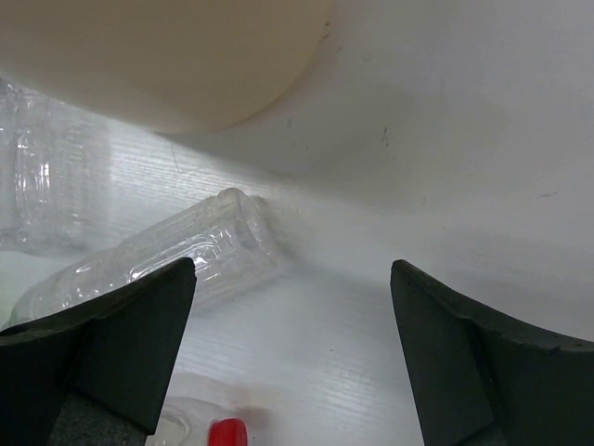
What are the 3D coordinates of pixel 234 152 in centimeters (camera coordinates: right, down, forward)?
(-5.3, -5.1, 27.4)

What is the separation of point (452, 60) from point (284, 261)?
0.192 metres

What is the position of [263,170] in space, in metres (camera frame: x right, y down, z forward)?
(-0.031, -0.037, 0.272)

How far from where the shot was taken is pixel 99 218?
0.920 ft

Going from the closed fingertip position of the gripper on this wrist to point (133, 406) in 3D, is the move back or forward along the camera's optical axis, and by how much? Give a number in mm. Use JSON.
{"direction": "back", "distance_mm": 51}

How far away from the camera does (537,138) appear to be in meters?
0.259

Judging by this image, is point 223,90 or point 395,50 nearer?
point 223,90

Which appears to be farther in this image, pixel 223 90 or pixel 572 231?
pixel 572 231

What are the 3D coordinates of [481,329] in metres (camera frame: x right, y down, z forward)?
(0.038, 0.023, 0.078)

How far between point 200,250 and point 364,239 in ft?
0.401

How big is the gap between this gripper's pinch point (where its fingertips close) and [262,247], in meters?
0.125

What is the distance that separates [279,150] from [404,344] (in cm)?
18.0

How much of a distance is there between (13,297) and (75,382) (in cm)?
28.2

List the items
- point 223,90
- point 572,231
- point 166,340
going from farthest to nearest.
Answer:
point 572,231, point 223,90, point 166,340

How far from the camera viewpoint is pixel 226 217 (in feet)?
0.898

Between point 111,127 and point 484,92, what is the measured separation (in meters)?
0.282

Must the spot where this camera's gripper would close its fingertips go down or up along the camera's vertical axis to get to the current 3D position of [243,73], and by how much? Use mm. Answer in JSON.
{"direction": "up", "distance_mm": 95}

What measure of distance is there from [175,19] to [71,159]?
212 mm

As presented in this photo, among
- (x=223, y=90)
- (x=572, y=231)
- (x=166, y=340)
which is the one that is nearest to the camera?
(x=166, y=340)

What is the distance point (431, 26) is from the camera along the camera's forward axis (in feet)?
0.870

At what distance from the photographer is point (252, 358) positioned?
0.271m

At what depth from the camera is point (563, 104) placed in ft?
0.846

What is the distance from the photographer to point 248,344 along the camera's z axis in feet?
0.891

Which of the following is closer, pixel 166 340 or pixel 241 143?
pixel 166 340

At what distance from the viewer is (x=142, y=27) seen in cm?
12.1

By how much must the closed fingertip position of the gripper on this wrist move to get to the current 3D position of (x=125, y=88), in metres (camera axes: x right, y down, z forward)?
(-0.075, -0.078, 0.013)

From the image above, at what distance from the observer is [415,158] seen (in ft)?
0.868
